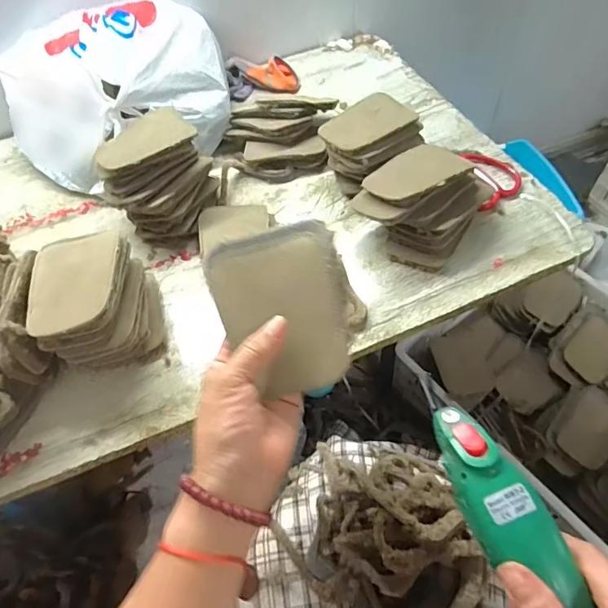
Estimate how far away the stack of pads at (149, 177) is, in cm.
59.1
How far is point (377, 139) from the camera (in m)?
0.58
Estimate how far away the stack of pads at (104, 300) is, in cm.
47.9
